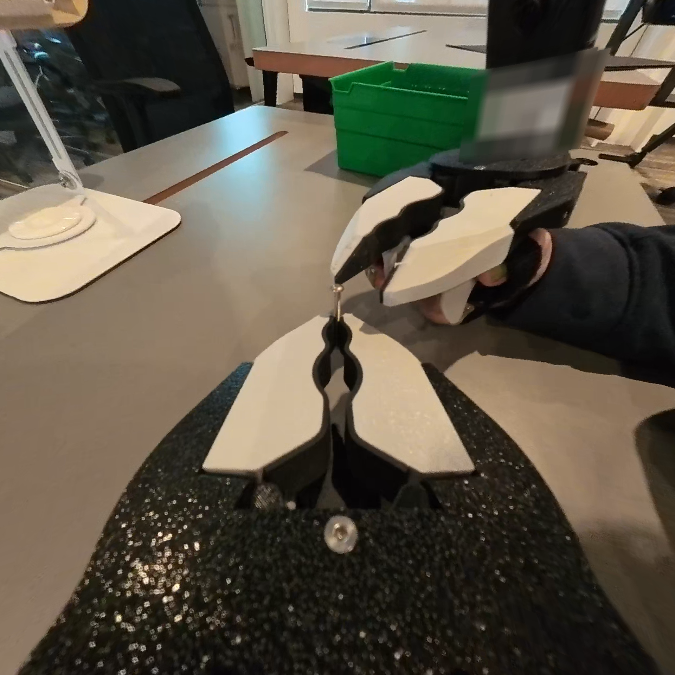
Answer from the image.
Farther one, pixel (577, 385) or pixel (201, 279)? pixel (201, 279)
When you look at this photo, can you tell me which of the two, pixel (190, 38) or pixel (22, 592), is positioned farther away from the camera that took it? pixel (190, 38)
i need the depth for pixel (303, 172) roughly 424 mm
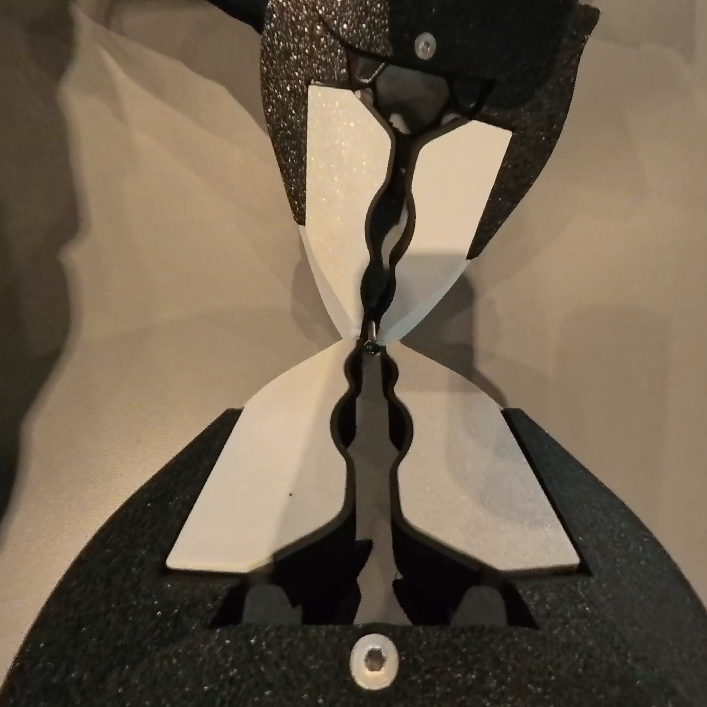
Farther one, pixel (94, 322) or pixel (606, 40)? pixel (606, 40)
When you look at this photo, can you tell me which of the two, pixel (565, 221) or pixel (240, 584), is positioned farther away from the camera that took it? pixel (565, 221)
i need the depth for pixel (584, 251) roughly 206 mm
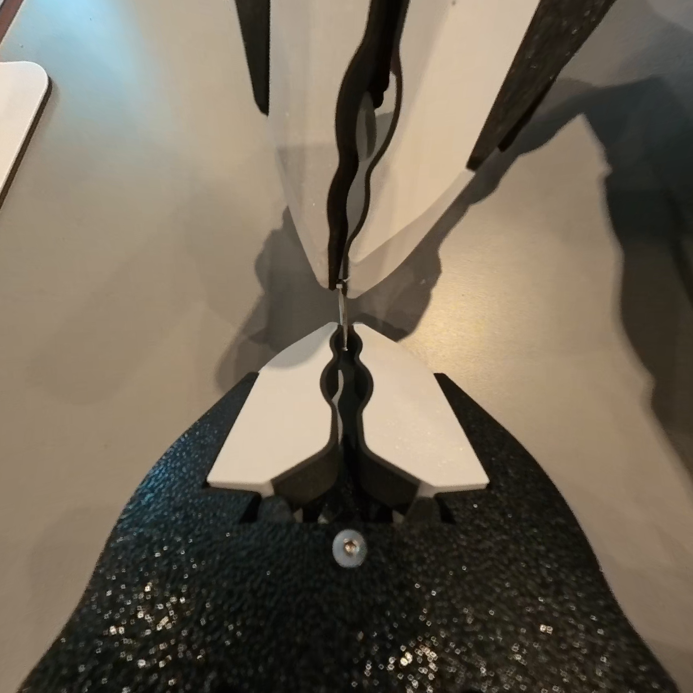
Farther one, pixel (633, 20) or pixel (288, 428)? pixel (633, 20)
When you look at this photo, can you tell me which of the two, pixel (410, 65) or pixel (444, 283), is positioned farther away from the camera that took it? pixel (444, 283)
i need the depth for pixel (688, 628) roughly 106 mm
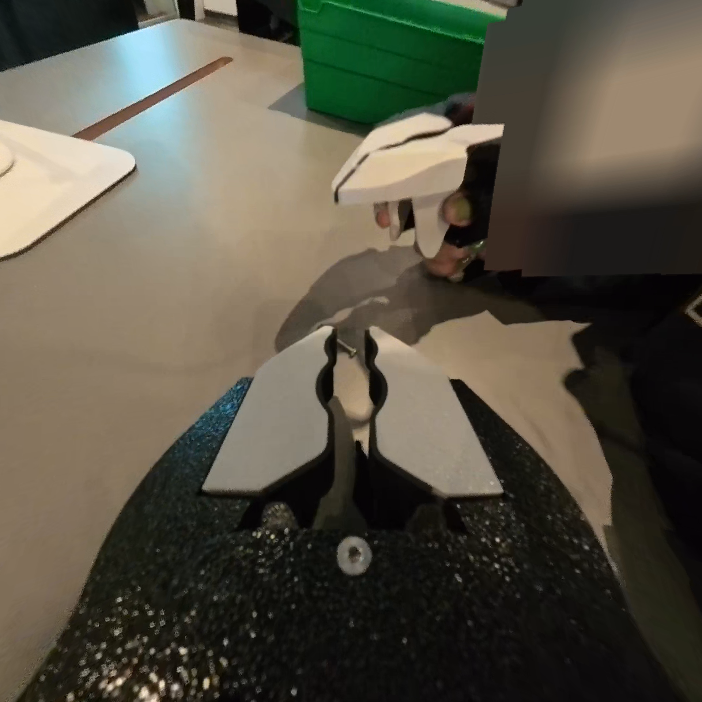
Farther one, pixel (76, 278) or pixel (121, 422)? pixel (76, 278)
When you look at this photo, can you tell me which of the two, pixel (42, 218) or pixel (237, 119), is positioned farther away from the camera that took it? pixel (237, 119)
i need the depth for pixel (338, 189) roughly 127 mm
